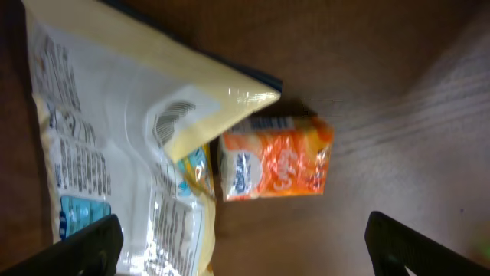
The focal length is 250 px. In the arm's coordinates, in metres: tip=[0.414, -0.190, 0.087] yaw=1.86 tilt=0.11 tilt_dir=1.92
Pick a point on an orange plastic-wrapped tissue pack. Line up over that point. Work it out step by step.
Orange plastic-wrapped tissue pack: at (274, 149)
Spot straight below the gripper: (232, 147)
Offset right in the image: about 0.027 m
Offset up in the image: about -0.004 m
Image right, in the arm's axes = (cos(yaw), sin(yaw)) = (cos(1.86), sin(1.86)) = (-0.285, 0.958)
Image up, in the arm's axes = (-sin(yaw), cos(yaw)) = (-0.958, -0.285)
Move = offset right * image right + offset up * image up = 0.027 * (-0.285, 0.958) + (-0.004) * (-0.958, -0.285) = (-0.004, 0.027) m
Target = tip + move = (0.414, -0.190) + (-0.004, 0.027) = (0.410, -0.163) m
Length of the move = sqrt((-0.004)^2 + 0.027^2) = 0.027 m
Lined up before moving (within 0.02 m)? 0.027 >= 0.02, so no
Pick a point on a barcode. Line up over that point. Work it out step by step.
Barcode: at (179, 108)
Spot straight below the gripper: (232, 147)
Offset right in the image: about -0.025 m
Offset up in the image: about 0.035 m
Image right, in the arm's axes = (cos(yaw), sin(yaw)) = (cos(1.86), sin(1.86)) = (-0.285, 0.958)
Image up, in the arm's axes = (-sin(yaw), cos(yaw)) = (-0.958, -0.285)
Move = offset right * image right + offset up * image up = -0.025 * (-0.285, 0.958) + 0.035 * (-0.958, -0.285) = (-0.026, -0.034) m
Target = tip + move = (0.414, -0.190) + (-0.026, -0.034) = (0.388, -0.224) m
Length of the move = sqrt((-0.026)^2 + (-0.034)^2) = 0.043 m
Lined up before moving (within 0.02 m)? 0.043 >= 0.02, so no
